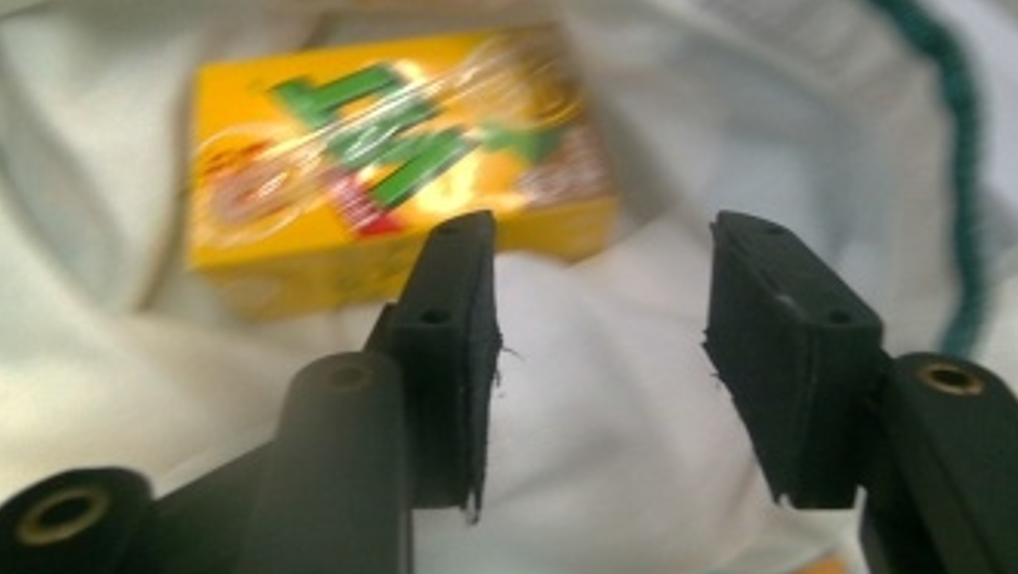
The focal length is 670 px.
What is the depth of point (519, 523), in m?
0.138
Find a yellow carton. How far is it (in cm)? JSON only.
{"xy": [362, 140], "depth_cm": 17.6}
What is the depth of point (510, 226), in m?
0.169
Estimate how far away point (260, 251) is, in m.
0.160
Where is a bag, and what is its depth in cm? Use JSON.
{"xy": [778, 75], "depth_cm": 14.3}
